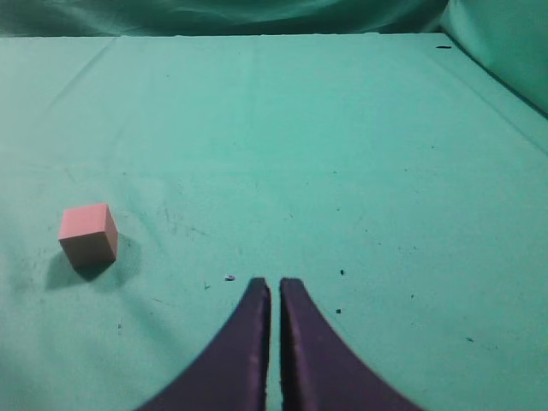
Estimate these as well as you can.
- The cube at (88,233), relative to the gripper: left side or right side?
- Left.
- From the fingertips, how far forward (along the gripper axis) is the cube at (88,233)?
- 14.8 cm.
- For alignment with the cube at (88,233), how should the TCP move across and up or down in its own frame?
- Left: 11.9 cm, then down: 6.9 cm.
